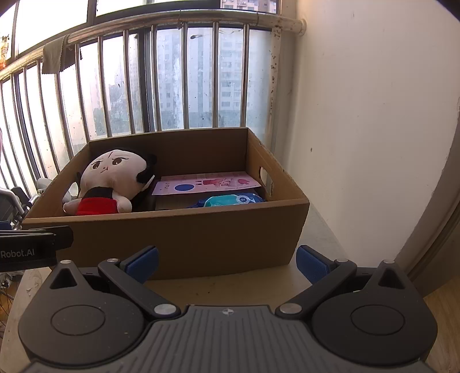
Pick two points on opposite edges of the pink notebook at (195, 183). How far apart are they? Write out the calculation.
True size ≈ 17.5 cm
Opposite edges: (155, 186), (254, 179)
Size in pixels = √((254 - 155)² + (186 - 179)²) = 99 px
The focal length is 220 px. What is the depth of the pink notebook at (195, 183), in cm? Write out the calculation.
Depth = focal length × true size / size in pixels = 220 × 17.5 / 99 = 38.9 cm
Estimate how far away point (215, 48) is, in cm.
65.9
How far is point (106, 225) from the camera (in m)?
0.186
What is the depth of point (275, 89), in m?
0.772
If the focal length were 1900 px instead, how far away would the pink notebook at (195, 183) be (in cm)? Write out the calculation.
Depth = focal length × true size / size in pixels = 1900 × 17.5 / 99 = 335.9 cm
